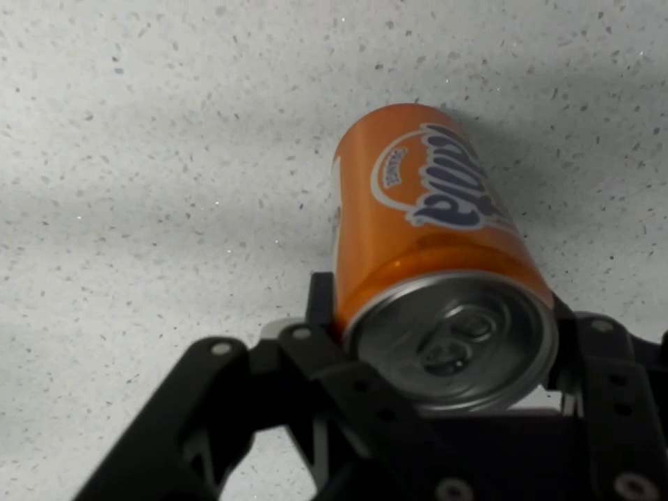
Relative to the camera, the orange Fanta can seen at (432, 247) sits at a depth of 0.126 meters.
In this image, the depth of pixel (286, 69) is roughly 0.198 meters.
The direct distance between the orange Fanta can seen at (432, 247) and pixel (286, 69) works out to 0.109 meters.
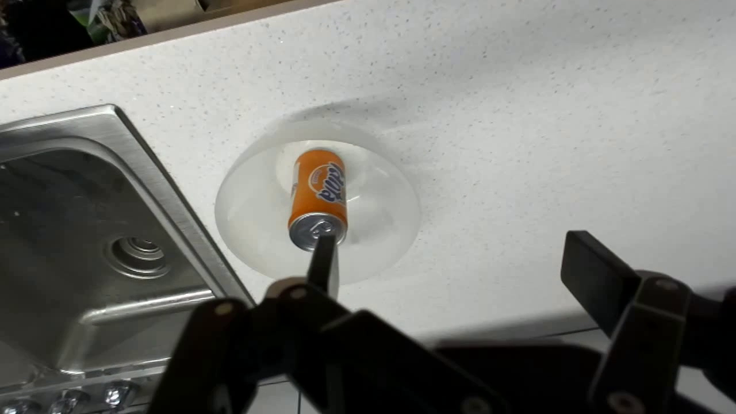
Relative to the camera, the bowl seen at (385, 221) sits at a depth of 0.487 meters.
In this image, the depth of the can seen at (319, 178) is roughly 0.414 meters.
The direct distance between the bowl seen at (385, 221) and pixel (614, 195) works out to 0.302 meters.
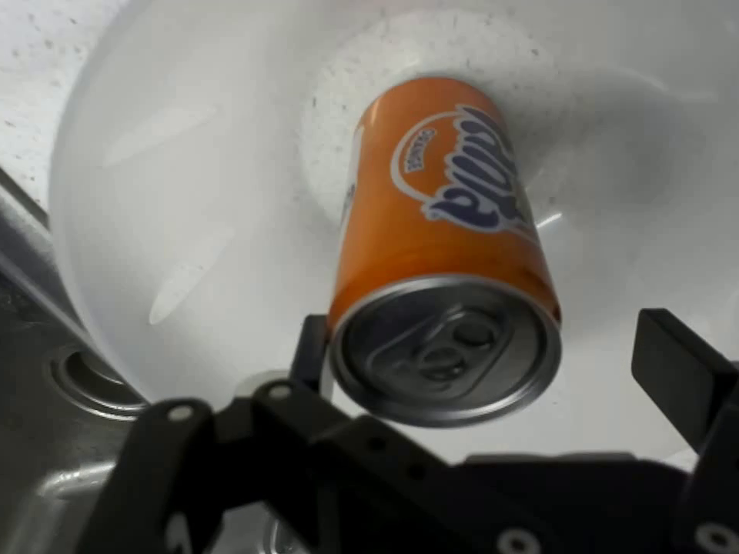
Relative to the camera, the can seen at (435, 192) sits at a depth of 0.138 meters.
In this image, the depth of pixel (640, 275) is roughly 0.234 meters.
The direct distance between the can seen at (435, 192) and pixel (640, 275) works out to 0.138 meters.
